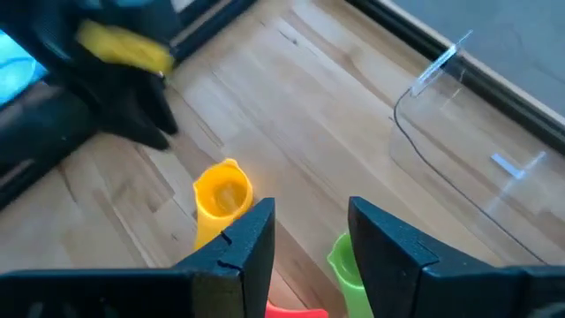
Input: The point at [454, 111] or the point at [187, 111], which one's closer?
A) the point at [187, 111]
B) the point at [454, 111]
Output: B
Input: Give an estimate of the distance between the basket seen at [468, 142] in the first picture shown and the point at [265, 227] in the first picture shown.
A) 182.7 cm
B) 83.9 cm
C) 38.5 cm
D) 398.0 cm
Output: C
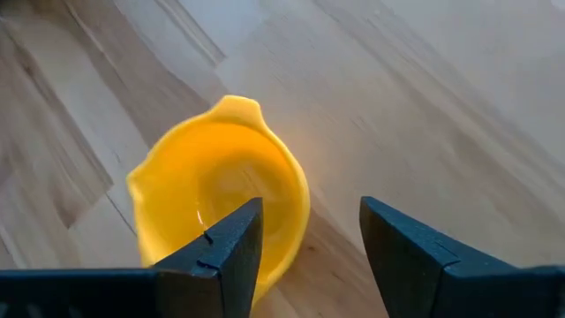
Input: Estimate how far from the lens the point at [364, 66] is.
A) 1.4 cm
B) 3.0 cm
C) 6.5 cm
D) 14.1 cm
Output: D
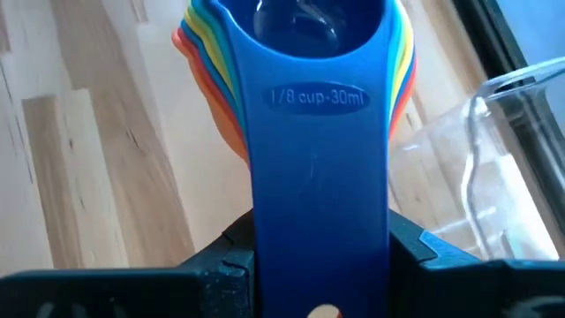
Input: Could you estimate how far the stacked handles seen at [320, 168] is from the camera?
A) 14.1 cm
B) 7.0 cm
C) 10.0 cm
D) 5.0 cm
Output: B
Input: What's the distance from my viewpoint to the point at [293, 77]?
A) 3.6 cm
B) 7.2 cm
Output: B
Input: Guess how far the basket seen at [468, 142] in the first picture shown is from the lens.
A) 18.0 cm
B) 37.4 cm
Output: B
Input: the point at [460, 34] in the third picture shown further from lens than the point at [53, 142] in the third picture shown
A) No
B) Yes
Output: B
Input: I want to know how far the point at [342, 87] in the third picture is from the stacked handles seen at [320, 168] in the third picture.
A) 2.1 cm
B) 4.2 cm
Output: A
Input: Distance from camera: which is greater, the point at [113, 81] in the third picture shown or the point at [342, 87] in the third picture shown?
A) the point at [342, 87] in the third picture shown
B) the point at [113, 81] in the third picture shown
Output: B
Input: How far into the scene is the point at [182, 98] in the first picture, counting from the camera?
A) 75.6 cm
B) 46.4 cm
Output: B
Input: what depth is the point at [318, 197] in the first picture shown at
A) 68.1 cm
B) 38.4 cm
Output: B
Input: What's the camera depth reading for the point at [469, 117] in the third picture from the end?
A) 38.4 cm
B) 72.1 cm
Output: A
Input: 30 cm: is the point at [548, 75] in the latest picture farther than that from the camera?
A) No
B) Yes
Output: A
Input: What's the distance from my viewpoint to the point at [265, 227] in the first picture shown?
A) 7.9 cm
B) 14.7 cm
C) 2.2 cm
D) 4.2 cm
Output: A
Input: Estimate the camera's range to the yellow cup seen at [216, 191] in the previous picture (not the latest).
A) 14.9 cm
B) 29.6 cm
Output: A
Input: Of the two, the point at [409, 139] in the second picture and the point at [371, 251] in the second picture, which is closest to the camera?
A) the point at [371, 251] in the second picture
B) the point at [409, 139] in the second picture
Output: A
